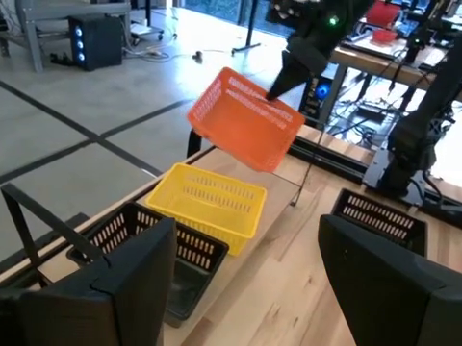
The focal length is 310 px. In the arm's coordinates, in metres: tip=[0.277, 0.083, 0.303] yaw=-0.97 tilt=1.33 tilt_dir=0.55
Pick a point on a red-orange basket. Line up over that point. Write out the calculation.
Red-orange basket: pixel (243, 121)
Spot straight below the gripper: below the image
Gap right in the image ≈ 0.051 m
Gap up in the image ≈ 0.379 m
Image right, in the arm's axes = (cos(yaw), sin(yaw)) = (cos(-0.97), sin(-0.97)) = (0.565, -0.825)
Image up, in the arm's axes = (-sin(yaw), cos(yaw)) = (0.825, 0.565)
Move = gap right * image right + gap up * image up = 0.051 * (0.565, -0.825) + 0.379 * (0.825, 0.565) = (0.341, 0.172) m
Target = tip + move = (0.277, 0.083) + (0.341, 0.172) = (0.618, 0.255) m
Distance to move = sqrt(0.341^2 + 0.172^2) = 0.382 m
Lined up to begin with (within 0.02 m)? 0.382 >= 0.02, so no
